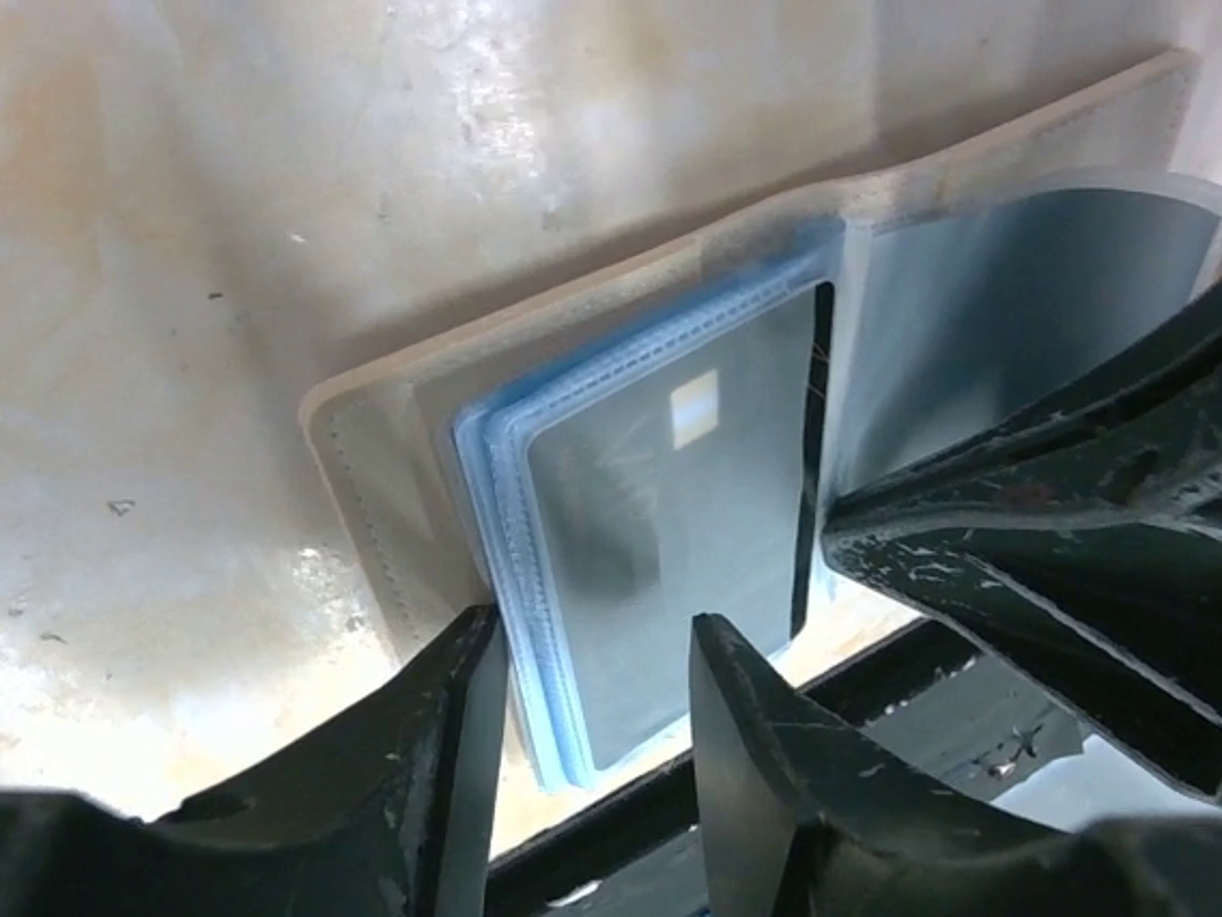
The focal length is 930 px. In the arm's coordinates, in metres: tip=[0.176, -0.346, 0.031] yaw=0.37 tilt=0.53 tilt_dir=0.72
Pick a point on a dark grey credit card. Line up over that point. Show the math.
Dark grey credit card: at (695, 517)
Where the gripper would land: (567, 603)
Error right in the image ≈ 0.026 m
Error up in the image ≈ 0.008 m
Image right, in the arm's axes = (cos(yaw), sin(yaw)) = (cos(0.37), sin(0.37)) = (0.932, 0.362)
Image up, in the arm's axes = (-sin(yaw), cos(yaw)) = (-0.362, 0.932)
Move = error right * image right + error up * image up = 0.026 * (0.932, 0.362) + 0.008 * (-0.362, 0.932) = (0.021, 0.017) m
New position = tip + move = (0.176, -0.346) + (0.021, 0.017) = (0.197, -0.329) m
Length of the move = sqrt(0.021^2 + 0.017^2) = 0.027 m
Already lined up (within 0.02 m)? 0.027 >= 0.02, so no
